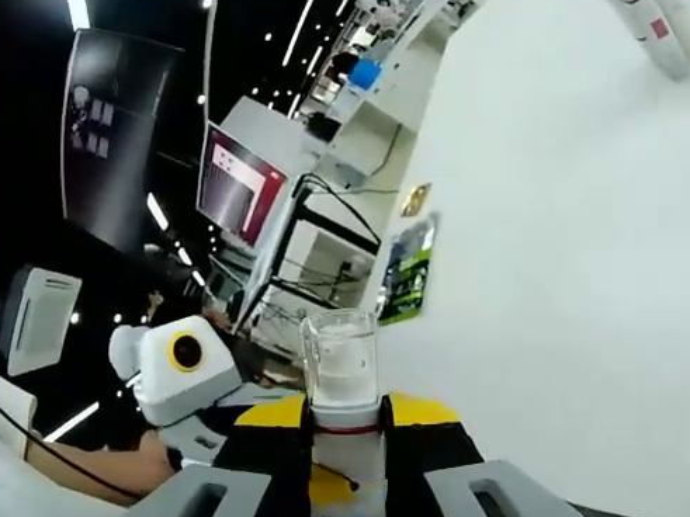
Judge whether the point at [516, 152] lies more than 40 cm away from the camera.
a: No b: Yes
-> a
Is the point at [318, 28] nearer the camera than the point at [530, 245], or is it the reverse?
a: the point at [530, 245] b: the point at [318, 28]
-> a
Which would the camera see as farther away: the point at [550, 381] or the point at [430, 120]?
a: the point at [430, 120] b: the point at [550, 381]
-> a
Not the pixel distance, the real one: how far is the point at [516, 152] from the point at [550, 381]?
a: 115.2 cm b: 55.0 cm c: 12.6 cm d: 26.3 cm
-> d
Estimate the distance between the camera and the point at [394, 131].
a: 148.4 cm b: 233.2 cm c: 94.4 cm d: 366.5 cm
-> d
